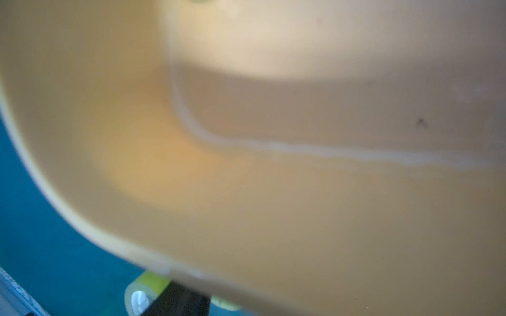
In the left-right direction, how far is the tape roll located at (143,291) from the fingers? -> 3.1 inches to the left
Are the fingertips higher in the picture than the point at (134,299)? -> yes
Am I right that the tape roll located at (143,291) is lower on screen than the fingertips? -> yes
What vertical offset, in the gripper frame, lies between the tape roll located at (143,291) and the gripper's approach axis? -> 2.1 inches down
